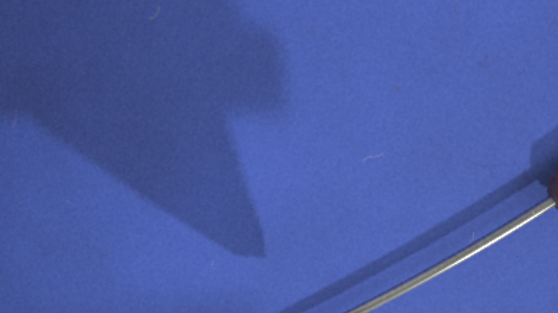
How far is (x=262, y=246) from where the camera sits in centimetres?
11.3

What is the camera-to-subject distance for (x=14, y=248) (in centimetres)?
12.7

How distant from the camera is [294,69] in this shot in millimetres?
97

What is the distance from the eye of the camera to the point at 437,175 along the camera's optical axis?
3.96 inches

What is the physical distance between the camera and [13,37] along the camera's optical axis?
0.103 m

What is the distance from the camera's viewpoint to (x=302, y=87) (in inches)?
3.86

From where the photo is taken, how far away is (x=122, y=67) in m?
0.102

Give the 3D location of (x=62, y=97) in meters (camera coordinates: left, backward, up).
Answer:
(0.058, -0.107, 0.016)

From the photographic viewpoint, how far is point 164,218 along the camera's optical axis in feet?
0.376

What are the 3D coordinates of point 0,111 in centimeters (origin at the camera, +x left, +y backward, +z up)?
(8.1, -11.1, 1.4)

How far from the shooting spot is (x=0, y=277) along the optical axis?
13.4 centimetres
